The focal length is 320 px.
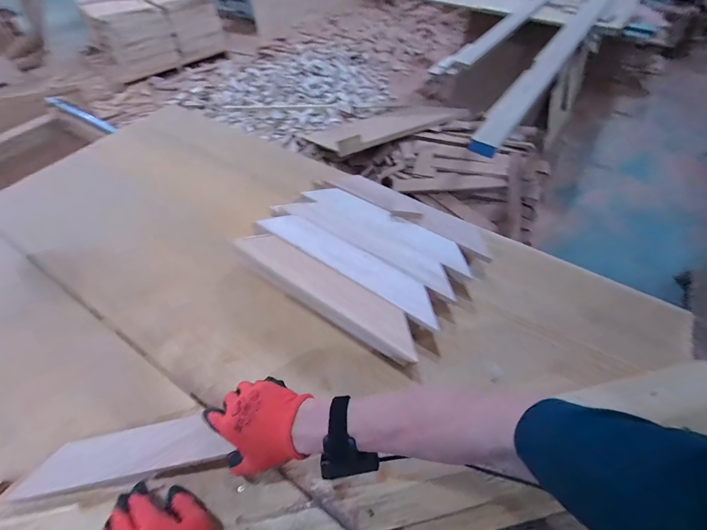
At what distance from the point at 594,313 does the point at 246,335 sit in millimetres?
635

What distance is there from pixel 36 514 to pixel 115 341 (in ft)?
0.80

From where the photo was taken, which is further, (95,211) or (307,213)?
(95,211)

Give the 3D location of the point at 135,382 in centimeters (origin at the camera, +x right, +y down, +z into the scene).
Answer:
(-36.7, 19.7, 54.0)

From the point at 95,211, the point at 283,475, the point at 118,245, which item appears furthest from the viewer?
the point at 95,211

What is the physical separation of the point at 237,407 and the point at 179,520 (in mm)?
132

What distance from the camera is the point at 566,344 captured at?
0.57m

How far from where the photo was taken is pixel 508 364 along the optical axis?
1.822ft

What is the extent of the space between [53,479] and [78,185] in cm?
81.4

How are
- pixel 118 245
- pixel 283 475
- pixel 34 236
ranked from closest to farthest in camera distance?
pixel 283 475 < pixel 118 245 < pixel 34 236

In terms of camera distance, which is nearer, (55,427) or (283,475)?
(283,475)

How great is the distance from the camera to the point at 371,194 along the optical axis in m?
0.69

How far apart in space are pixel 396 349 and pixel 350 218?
28.9 centimetres

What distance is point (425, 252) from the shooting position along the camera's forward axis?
595 mm

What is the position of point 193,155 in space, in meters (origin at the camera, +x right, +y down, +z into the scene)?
(-0.451, -0.308, 0.907)

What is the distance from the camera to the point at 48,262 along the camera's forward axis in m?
0.68

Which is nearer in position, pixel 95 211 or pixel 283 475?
pixel 283 475

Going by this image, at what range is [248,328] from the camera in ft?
1.94

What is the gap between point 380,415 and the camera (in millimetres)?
344

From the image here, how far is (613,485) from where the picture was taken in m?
0.23

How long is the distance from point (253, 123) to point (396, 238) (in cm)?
232.6

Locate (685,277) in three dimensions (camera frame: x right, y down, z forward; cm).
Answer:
(172.2, 6.5, 166.7)

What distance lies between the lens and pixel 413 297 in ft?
1.72
